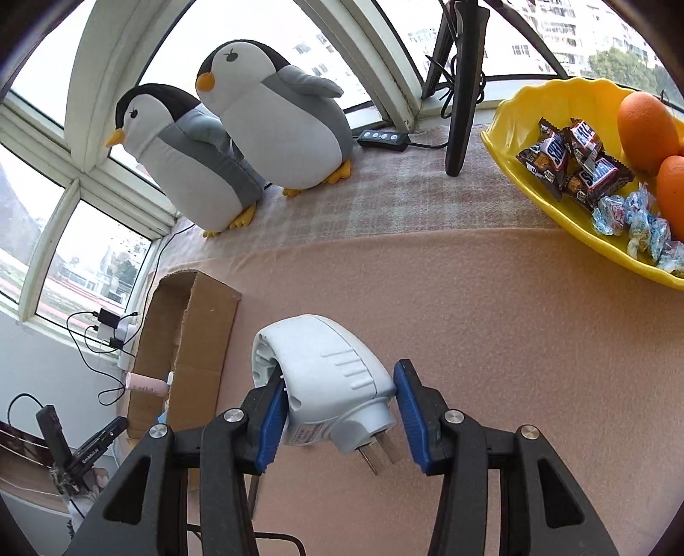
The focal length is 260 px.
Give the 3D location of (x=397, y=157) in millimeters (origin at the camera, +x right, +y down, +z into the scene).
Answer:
(58, -150, 251)

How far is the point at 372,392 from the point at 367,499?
0.364 ft

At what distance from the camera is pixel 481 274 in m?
0.163

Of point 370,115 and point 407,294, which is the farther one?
point 370,115

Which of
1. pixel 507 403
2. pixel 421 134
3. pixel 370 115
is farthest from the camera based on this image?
pixel 370 115

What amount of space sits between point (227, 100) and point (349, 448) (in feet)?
0.995

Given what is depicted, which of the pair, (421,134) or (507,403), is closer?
(507,403)

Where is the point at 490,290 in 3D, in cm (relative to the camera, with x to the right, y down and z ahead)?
(9.7, -0.5, 15.6)

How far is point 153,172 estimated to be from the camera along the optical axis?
292 mm

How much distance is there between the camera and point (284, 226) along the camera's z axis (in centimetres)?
30.9

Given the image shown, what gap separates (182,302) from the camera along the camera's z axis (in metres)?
0.371

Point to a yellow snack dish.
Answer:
[552, 201]

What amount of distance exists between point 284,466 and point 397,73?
15.59 inches

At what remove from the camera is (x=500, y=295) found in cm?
15.1

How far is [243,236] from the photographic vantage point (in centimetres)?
35.9

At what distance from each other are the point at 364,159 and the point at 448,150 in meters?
0.115

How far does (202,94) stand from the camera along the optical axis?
186mm

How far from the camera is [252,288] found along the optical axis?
0.964ft
